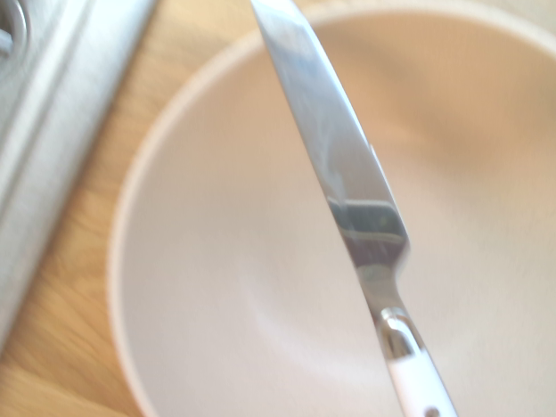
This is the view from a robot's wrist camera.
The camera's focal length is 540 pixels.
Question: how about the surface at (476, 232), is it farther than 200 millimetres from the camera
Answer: Yep.

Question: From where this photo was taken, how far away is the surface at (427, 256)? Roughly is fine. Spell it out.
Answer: Two hundred sixty-three millimetres.

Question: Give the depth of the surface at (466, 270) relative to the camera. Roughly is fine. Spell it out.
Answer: Two hundred sixty-two millimetres.

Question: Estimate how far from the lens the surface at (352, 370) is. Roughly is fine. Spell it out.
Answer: Two hundred sixty-two millimetres.

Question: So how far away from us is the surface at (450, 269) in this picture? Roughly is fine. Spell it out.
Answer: Two hundred sixty-three millimetres.

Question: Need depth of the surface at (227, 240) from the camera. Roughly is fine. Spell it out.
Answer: Two hundred fifty-four millimetres.

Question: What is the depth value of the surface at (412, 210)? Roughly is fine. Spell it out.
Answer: Two hundred sixty-three millimetres.

